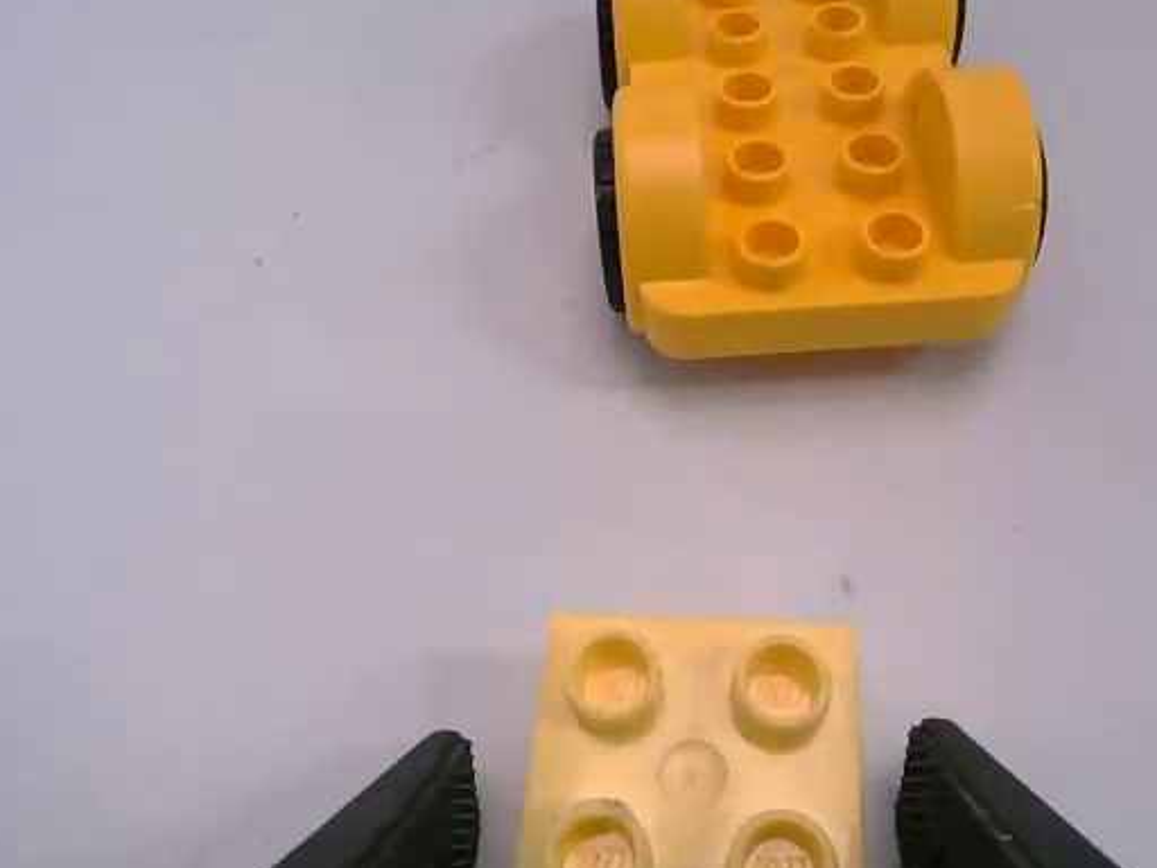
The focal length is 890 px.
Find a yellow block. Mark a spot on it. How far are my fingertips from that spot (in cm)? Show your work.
Where the fingertips would meet: pixel (692, 776), depth ≈ 9.5 cm
Yellow block: pixel (692, 844), depth ≈ 8.0 cm
Ahead = object depth − fingertip depth = 8.0 − 9.5 = -1.5 cm
Right of the fingertips ≈ 0.0 cm
Down from the fingertips ≈ 0.1 cm
Distance = √(ahead² + right² + down²) = √((-1.5)² + 0.0² + 0.1²) = 1.5 cm
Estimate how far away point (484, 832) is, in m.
0.099
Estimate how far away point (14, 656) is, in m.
0.112
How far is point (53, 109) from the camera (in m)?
0.171
